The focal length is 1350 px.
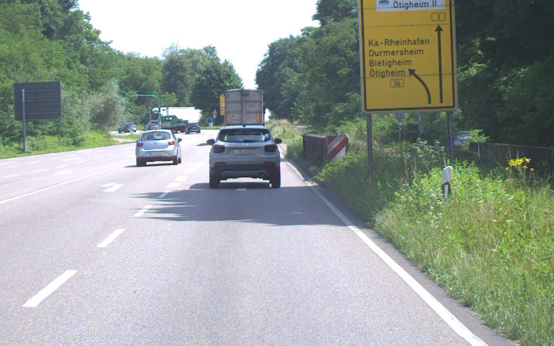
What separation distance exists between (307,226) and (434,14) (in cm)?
1019

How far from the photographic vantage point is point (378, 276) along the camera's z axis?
14.1m

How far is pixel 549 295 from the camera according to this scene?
1065cm

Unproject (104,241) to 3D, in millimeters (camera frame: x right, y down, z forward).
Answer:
(-2322, 916, 18152)

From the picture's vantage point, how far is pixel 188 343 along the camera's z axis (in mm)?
9626

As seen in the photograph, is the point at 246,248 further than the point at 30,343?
Yes

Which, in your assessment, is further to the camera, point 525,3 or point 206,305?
point 525,3

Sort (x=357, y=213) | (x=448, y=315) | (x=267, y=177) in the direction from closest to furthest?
(x=448, y=315)
(x=357, y=213)
(x=267, y=177)

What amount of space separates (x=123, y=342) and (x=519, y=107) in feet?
150

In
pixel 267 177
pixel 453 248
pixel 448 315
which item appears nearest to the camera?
pixel 448 315

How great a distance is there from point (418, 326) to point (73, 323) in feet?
8.93

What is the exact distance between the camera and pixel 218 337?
9.90m

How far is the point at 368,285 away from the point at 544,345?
4.04 metres

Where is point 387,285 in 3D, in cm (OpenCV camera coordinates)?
(108, 110, 1326)

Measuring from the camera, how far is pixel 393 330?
10487 mm

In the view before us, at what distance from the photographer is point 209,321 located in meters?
10.8

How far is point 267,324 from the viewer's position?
34.8 feet

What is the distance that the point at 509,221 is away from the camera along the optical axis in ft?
50.6

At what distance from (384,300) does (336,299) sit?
433mm

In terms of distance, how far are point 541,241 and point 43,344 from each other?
5917 millimetres

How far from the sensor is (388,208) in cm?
2058

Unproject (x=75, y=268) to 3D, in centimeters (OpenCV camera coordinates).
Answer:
(-220, 104, 1472)
